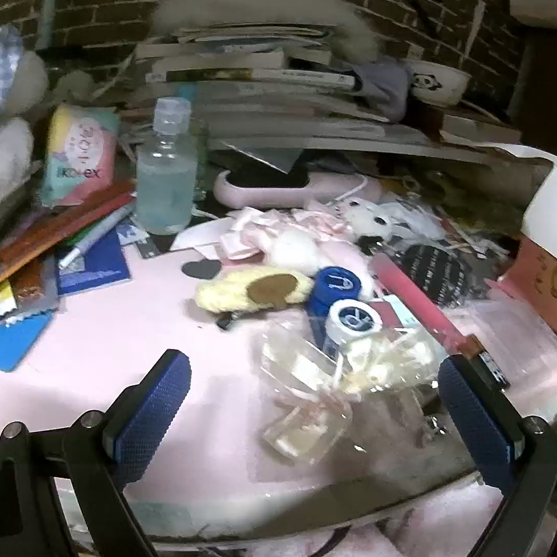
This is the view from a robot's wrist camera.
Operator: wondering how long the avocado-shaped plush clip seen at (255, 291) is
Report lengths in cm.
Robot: It measures roughly 6.9 cm.
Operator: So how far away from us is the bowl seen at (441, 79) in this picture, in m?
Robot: About 0.365 m from the camera.
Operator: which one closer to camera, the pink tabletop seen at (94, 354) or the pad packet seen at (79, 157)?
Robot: I'd say the pink tabletop.
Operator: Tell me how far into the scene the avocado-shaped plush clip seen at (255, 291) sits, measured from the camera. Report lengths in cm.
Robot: The avocado-shaped plush clip seen at (255, 291) sits about 16.9 cm away.
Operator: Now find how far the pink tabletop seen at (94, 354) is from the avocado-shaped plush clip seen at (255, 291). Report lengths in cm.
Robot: Looks like 9.6 cm.
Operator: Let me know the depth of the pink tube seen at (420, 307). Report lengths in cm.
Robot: Estimated at 21.3 cm.
